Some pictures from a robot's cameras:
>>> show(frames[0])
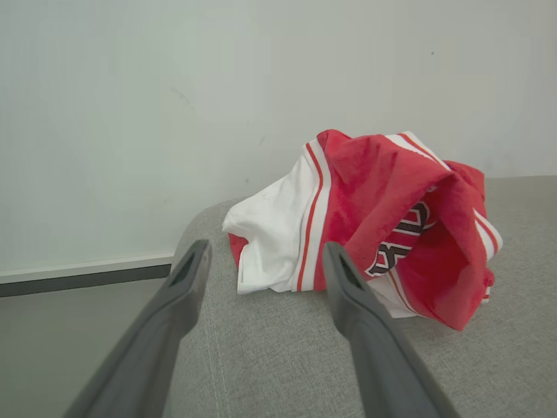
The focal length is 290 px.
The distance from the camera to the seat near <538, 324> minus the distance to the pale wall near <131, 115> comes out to -307 millimeters.
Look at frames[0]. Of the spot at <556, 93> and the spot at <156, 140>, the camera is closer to the spot at <156, 140>.
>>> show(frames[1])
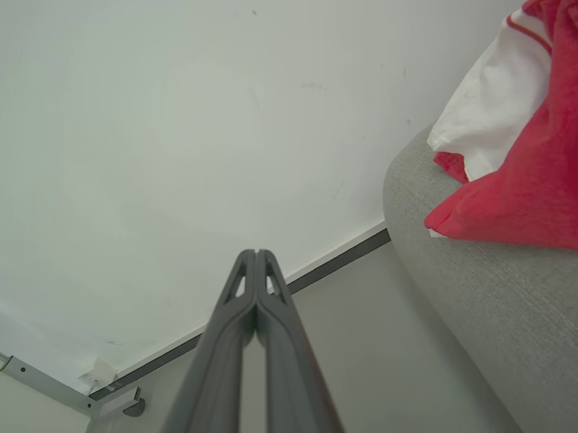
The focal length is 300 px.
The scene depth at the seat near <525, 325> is 211 millimeters.
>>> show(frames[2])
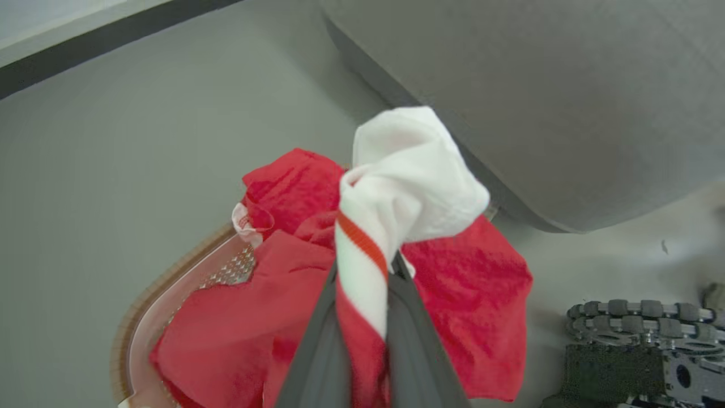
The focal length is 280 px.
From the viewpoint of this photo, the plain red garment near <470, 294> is 252 millimeters away.
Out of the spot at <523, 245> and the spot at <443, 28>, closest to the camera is the spot at <443, 28>.
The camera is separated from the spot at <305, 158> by 274 millimeters.
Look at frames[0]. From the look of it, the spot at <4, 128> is 458 millimeters from the camera.
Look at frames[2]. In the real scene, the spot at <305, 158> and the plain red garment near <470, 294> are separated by 204 millimeters, point to point.
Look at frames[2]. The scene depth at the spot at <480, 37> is 290 millimeters.
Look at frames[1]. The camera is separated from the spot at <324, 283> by 810 millimeters.
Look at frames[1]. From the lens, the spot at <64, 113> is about 555 millimeters away.
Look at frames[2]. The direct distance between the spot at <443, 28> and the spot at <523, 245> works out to 386 millimeters.
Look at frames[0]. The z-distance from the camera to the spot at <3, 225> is 527 millimeters.
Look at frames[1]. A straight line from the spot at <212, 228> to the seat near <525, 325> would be 619 millimeters long.
